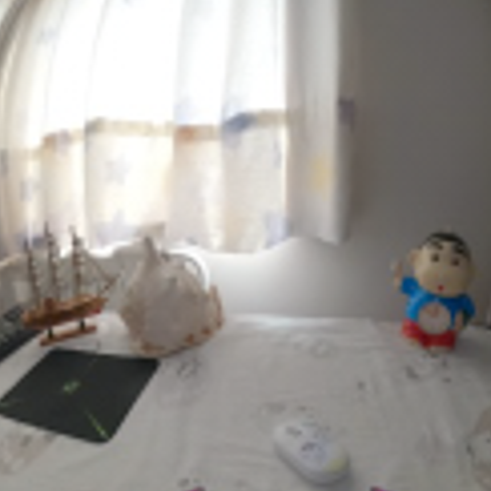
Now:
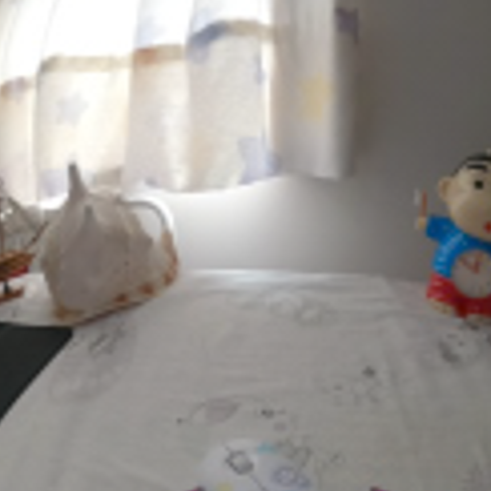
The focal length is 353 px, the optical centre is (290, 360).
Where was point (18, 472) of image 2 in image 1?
[151, 448]
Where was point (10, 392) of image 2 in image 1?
[123, 401]
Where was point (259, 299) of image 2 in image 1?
[286, 339]
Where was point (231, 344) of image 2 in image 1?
[274, 370]
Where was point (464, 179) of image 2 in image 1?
[426, 254]
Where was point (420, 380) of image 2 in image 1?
[392, 390]
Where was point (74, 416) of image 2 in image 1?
[183, 414]
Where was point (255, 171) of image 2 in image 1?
[275, 237]
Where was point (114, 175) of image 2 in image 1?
[157, 230]
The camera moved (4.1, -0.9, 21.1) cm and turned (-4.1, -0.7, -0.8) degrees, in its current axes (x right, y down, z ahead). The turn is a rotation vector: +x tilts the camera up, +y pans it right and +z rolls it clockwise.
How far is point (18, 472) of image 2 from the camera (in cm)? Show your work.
Same point in image 1: (151, 448)
Lens distortion: too large to triangulate
Depth by eye ≈ 19.5 cm
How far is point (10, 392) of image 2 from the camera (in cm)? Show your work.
Same point in image 1: (123, 401)
Lens distortion: too large to triangulate
Depth by eye ≈ 26.2 cm
